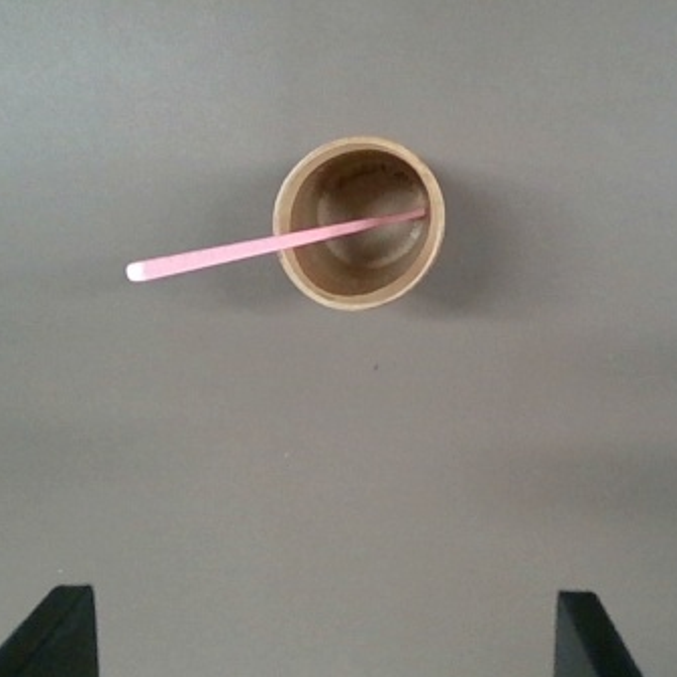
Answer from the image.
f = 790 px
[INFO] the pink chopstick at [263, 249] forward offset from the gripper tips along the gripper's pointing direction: 21cm
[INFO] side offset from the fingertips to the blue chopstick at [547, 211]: no blue chopstick in this image
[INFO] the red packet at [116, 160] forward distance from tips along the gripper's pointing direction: not in frame
